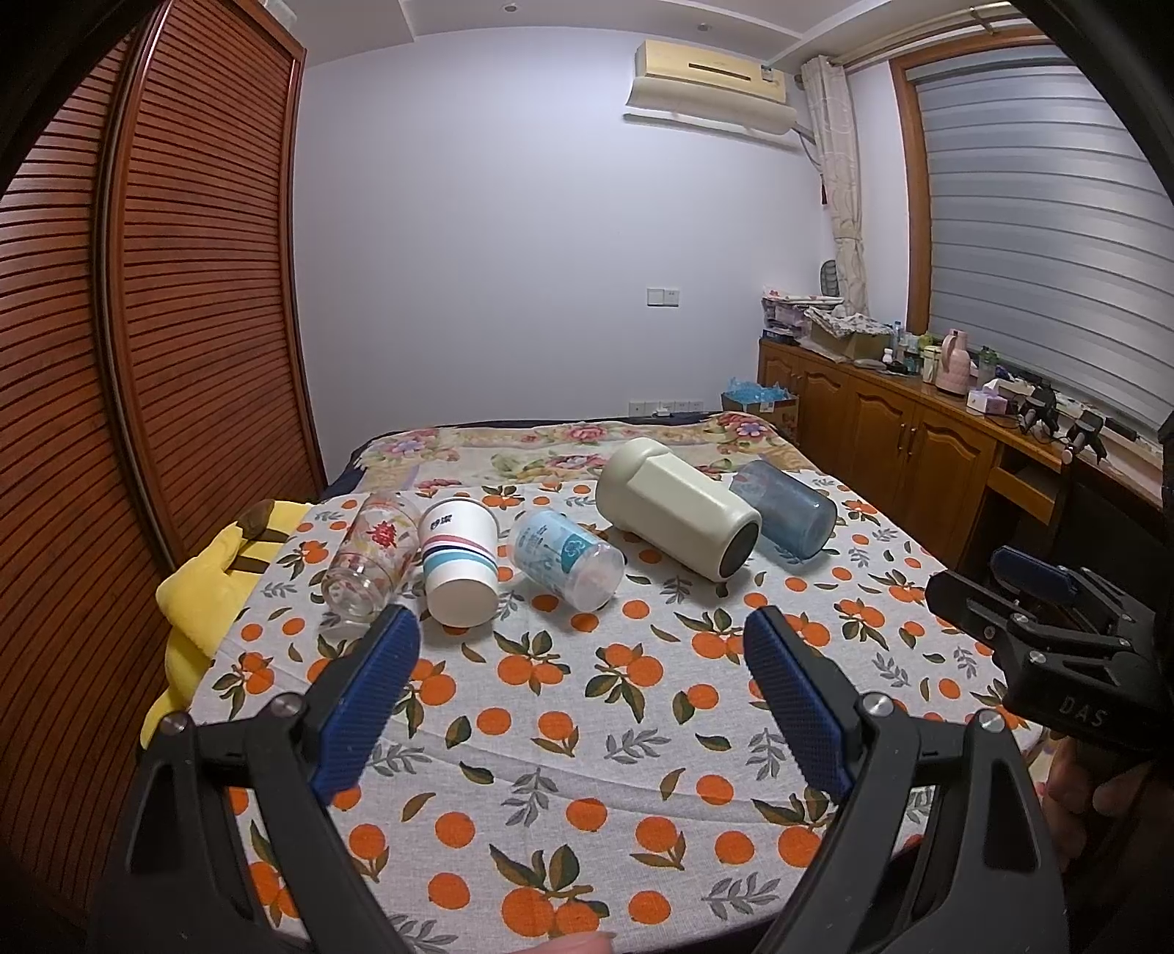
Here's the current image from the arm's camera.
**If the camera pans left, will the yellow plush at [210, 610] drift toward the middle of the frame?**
yes

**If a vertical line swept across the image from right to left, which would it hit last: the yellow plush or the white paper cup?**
the yellow plush

